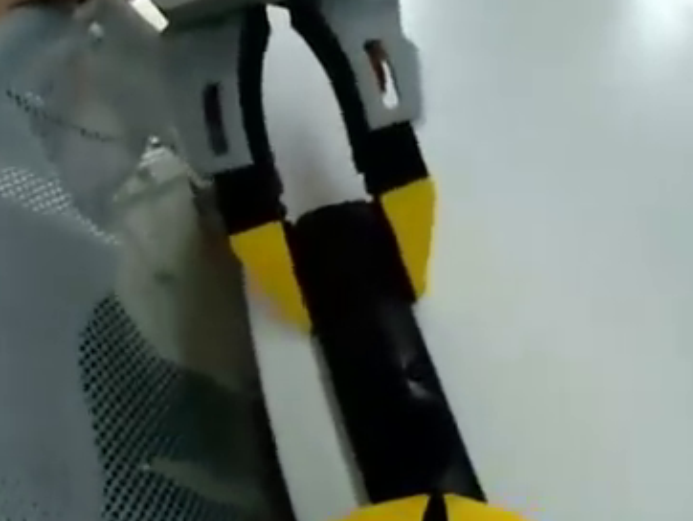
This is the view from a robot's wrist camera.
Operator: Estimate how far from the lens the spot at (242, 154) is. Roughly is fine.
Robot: approximately 13cm
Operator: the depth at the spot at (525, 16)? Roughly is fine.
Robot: approximately 31cm
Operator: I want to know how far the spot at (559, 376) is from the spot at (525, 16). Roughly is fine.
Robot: approximately 34cm
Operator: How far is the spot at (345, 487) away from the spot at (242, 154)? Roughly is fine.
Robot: approximately 12cm
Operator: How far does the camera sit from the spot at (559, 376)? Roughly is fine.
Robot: approximately 14cm
